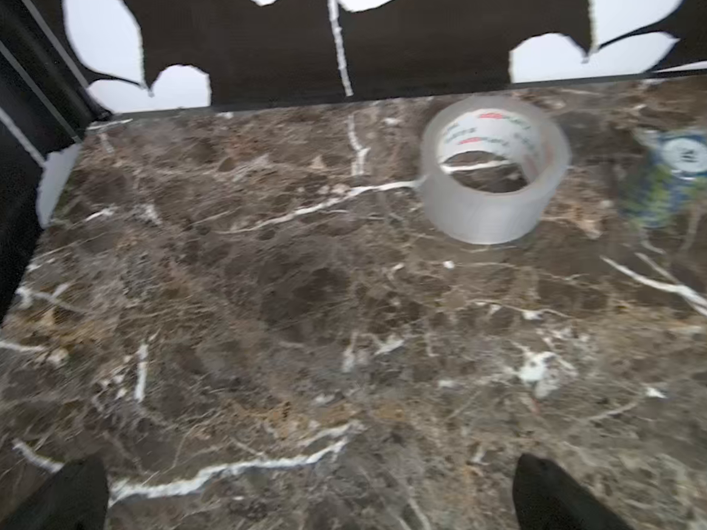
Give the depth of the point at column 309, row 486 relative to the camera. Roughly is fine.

25cm.

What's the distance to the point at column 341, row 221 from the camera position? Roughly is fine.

33cm.

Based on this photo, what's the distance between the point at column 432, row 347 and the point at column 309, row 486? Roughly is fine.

11cm.

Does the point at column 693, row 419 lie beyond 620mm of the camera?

No.

